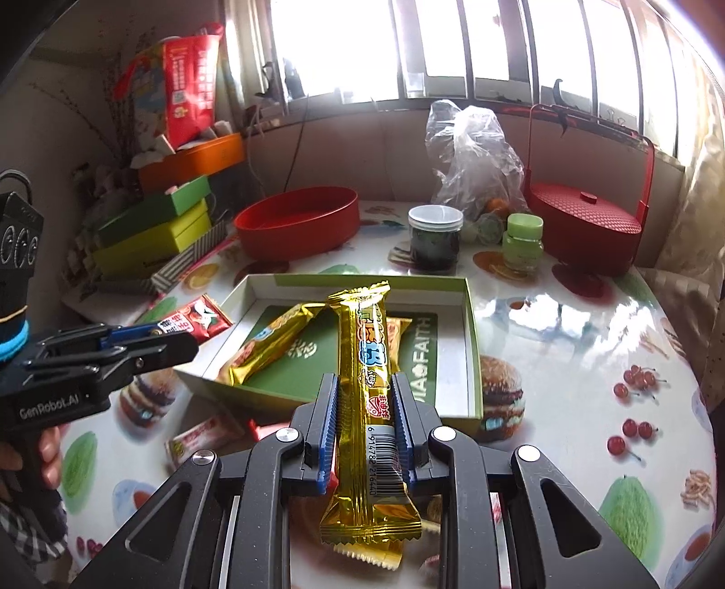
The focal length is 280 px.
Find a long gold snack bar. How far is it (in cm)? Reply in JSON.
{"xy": [268, 346], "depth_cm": 23.8}
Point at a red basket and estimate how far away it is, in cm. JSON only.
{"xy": [308, 221], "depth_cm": 36.6}
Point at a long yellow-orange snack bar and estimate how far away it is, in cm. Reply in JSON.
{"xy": [371, 508], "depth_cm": 7.8}
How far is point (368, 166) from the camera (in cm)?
55.1
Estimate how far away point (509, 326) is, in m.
0.245
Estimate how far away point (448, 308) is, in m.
0.272
